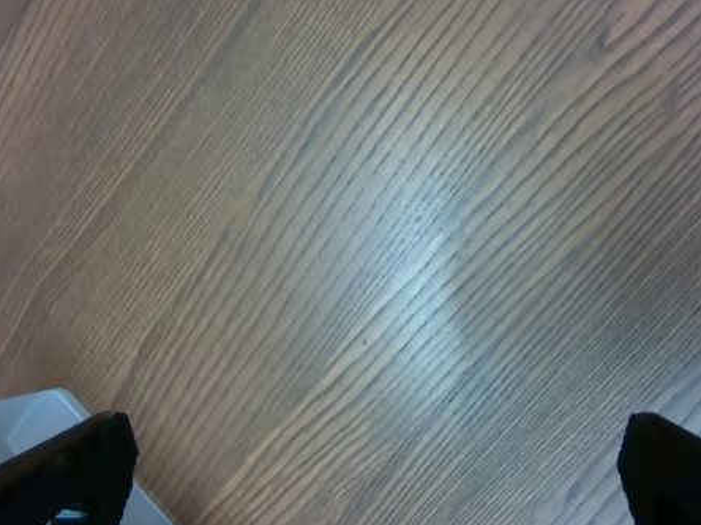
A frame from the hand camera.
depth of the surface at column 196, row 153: 38.0 cm
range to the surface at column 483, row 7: 31.5 cm
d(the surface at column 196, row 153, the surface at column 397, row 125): 15.1 cm
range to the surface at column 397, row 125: 33.5 cm
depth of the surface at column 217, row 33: 37.1 cm
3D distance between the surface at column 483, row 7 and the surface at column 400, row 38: 5.6 cm
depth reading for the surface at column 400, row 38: 33.2 cm
